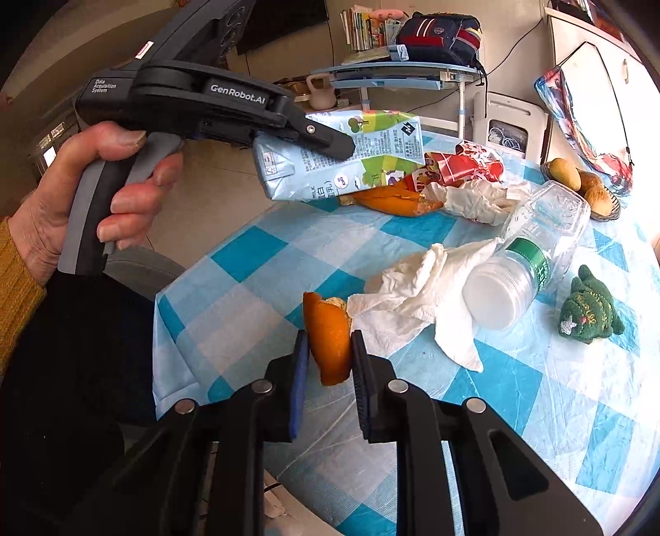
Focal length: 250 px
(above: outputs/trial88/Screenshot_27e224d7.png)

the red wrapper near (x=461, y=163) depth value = 198 mm
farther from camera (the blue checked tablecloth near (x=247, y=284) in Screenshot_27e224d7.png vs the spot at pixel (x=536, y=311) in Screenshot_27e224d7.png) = the blue checked tablecloth near (x=247, y=284) in Screenshot_27e224d7.png
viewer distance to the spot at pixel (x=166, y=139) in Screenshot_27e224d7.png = 111 mm
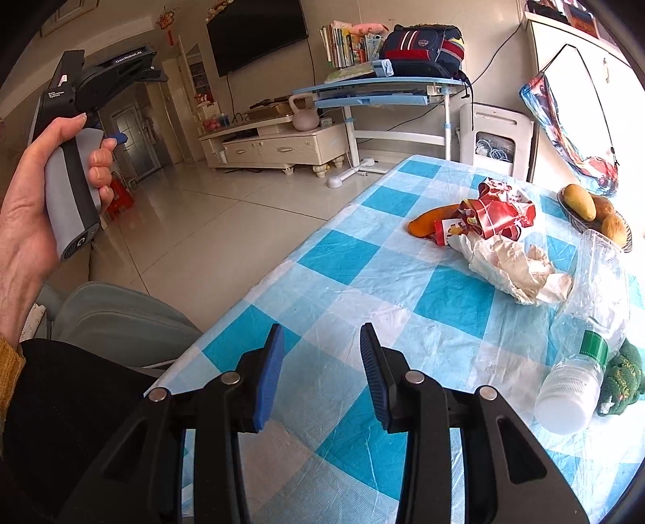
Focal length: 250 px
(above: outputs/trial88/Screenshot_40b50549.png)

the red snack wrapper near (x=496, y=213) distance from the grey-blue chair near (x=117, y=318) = 571 mm
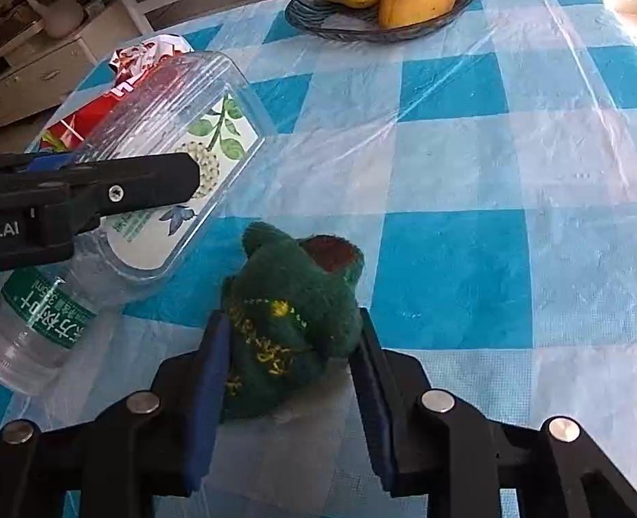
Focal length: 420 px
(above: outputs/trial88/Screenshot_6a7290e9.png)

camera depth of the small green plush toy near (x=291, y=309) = 116 mm
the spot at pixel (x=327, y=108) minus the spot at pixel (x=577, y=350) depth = 107 mm
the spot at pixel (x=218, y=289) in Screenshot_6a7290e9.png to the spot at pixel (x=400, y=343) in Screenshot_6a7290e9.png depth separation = 35 mm
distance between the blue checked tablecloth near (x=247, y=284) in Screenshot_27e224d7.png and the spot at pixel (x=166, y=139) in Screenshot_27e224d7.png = 123 mm
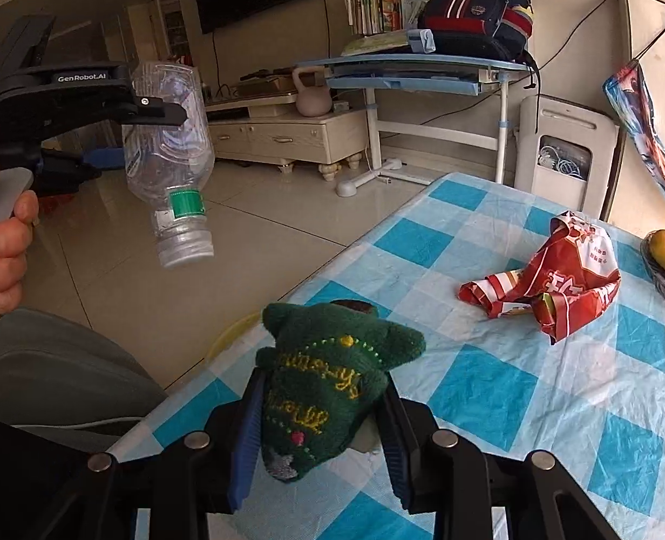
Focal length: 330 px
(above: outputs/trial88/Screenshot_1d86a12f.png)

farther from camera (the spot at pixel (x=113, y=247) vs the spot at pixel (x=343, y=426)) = the spot at pixel (x=113, y=247)
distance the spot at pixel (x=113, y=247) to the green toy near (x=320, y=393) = 1631 mm
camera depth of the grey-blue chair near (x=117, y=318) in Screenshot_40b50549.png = 342 mm
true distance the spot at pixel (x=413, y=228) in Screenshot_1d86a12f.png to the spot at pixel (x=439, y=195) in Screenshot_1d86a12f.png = 78 mm
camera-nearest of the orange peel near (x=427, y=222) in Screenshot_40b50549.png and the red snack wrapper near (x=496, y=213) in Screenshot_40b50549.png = the red snack wrapper
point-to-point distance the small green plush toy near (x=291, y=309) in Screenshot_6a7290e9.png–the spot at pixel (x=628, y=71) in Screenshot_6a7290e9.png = 208 mm
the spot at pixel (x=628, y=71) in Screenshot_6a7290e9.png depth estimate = 161 mm
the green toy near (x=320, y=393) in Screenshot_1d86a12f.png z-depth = 91 mm
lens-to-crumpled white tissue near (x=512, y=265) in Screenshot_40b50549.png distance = 134 mm
